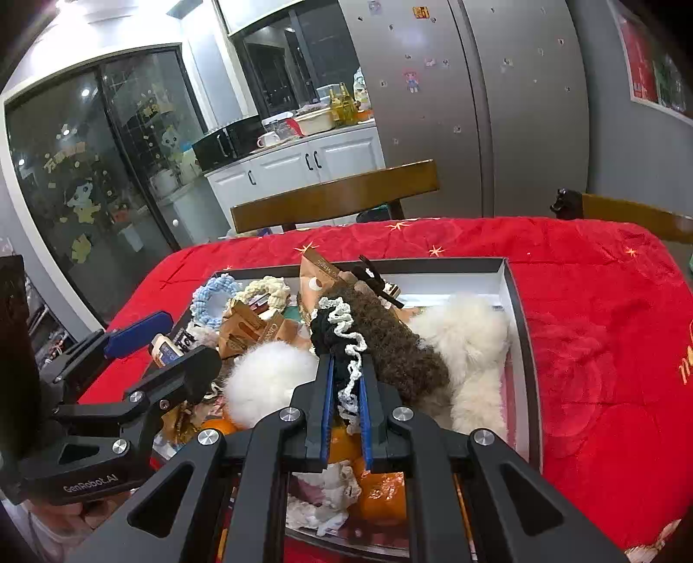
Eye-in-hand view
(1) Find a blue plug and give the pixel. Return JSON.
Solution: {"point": null}
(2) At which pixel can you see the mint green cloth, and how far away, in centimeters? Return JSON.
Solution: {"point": null, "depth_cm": null}
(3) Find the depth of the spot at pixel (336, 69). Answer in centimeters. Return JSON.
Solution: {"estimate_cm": 130.2}
